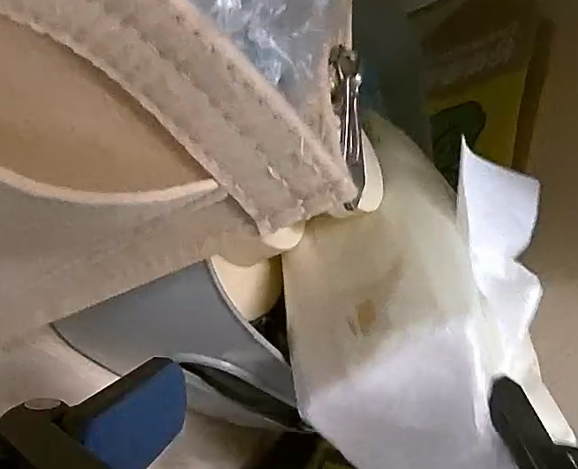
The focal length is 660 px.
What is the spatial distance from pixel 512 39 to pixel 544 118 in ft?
0.232

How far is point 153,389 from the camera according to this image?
0.123 m

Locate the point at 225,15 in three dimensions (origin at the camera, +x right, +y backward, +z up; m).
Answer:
(-0.010, -0.094, 0.032)

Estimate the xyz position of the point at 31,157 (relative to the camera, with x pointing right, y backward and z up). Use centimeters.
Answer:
(-4.1, -10.0, 1.2)

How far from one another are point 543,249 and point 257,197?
0.237 meters

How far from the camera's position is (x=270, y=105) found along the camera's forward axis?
101 mm

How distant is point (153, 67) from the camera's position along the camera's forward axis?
91 mm

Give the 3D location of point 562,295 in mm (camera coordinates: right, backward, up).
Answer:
(128, -293, -30)

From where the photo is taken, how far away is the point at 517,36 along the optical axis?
391 millimetres

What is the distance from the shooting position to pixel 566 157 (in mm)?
332

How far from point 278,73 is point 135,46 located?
2.5 centimetres

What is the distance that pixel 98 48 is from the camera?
0.283ft

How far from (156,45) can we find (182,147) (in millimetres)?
21

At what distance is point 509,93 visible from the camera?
36.8 centimetres

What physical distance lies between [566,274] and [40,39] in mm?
275

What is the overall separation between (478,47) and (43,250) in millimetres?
361

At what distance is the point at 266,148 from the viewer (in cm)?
10.7

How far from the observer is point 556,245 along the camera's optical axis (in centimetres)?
30.9
